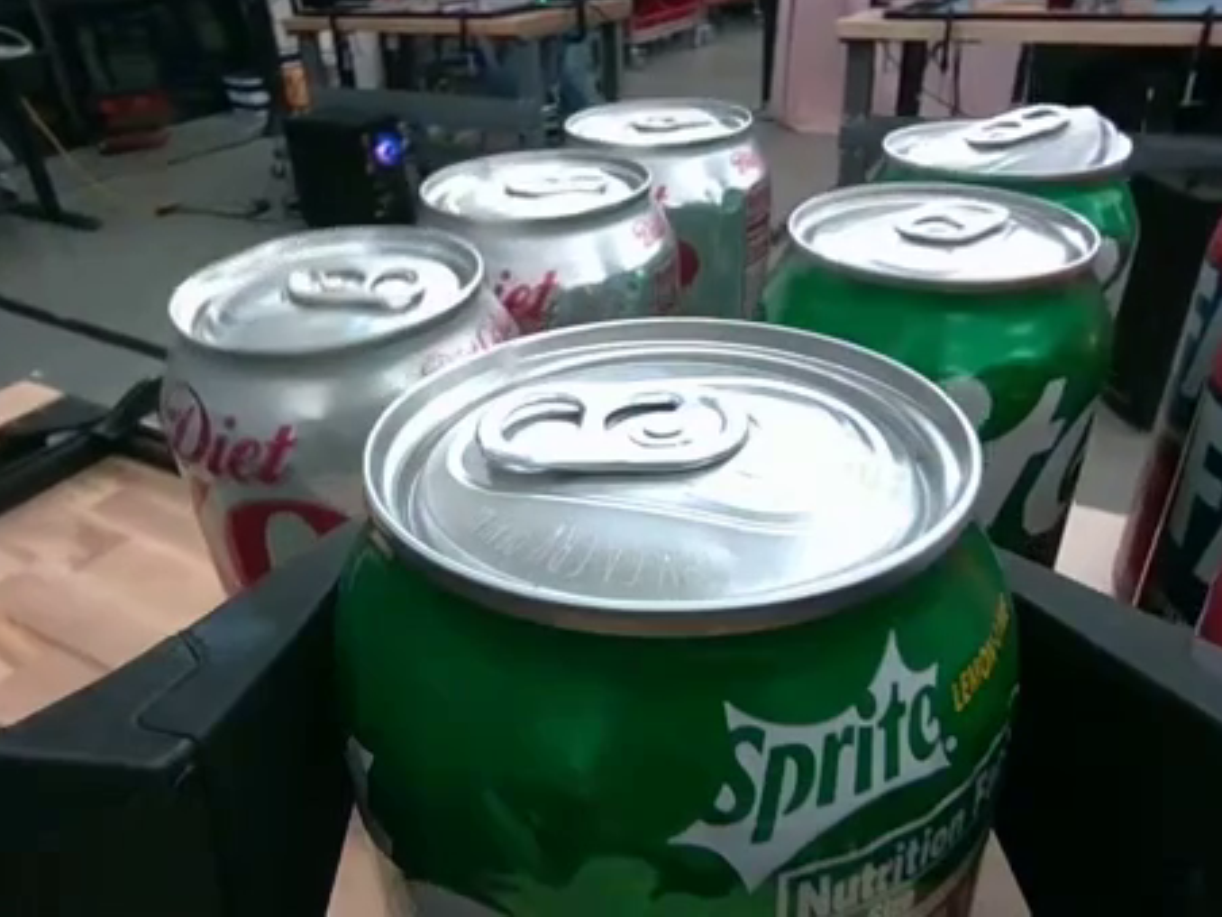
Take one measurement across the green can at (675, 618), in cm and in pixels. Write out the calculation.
Real size ≈ 6.1 cm
Edge pixels: (336, 618), (1012, 618)
Size in the image = 1012 - 336 = 676 px
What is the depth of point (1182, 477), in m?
0.158
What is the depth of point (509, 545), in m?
0.071
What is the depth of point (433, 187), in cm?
20.7
